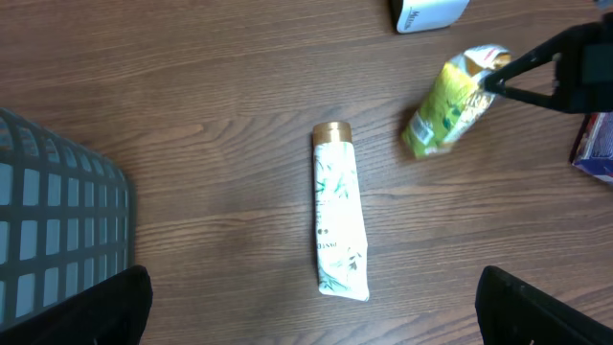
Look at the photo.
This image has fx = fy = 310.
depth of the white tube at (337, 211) 357 mm.
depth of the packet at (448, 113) 317 mm.
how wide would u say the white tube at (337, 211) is 57 mm.
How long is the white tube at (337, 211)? 205 mm.
